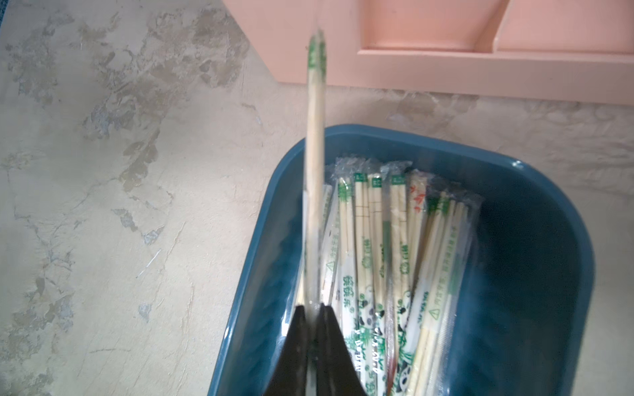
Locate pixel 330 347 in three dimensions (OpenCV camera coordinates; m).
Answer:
(0.004, 0.044, 0.073)

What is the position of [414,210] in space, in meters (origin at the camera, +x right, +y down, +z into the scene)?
(0.071, 0.008, 0.167)

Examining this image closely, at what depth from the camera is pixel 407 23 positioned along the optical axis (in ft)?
0.530

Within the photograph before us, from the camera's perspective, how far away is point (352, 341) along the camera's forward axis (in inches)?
6.32

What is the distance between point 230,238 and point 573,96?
0.295 meters

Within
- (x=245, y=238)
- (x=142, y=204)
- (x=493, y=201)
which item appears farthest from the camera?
(x=142, y=204)

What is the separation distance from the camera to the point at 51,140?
28.2 centimetres

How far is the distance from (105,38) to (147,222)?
0.233 metres

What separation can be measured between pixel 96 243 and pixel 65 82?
0.207m

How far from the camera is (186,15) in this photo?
25.4 cm

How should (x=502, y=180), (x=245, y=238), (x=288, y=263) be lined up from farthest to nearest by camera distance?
(x=245, y=238)
(x=288, y=263)
(x=502, y=180)

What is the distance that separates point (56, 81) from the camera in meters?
0.290

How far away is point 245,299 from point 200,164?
0.149 meters

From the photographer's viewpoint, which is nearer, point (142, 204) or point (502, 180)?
point (502, 180)

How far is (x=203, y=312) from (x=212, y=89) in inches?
8.45

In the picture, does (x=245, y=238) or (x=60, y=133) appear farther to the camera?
(x=60, y=133)

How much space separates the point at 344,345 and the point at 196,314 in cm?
20.5

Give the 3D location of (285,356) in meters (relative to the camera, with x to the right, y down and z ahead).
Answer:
(-0.010, 0.045, 0.069)

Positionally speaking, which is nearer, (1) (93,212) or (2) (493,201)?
(2) (493,201)

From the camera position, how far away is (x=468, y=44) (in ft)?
0.536

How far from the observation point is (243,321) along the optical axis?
0.504 feet

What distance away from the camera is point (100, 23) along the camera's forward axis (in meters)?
0.283

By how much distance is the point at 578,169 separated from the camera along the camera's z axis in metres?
0.166
